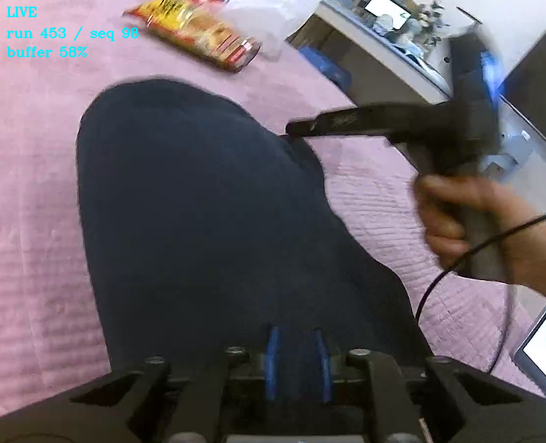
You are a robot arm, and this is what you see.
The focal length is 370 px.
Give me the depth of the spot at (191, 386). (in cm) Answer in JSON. {"value_cm": 7.8}
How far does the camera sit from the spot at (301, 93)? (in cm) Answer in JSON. {"value_cm": 76.6}
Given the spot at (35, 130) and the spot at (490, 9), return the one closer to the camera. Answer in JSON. {"value": "spot at (35, 130)"}
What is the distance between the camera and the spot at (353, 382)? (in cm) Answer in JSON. {"value_cm": 9.0}
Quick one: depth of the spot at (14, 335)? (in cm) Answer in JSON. {"value_cm": 16.5}
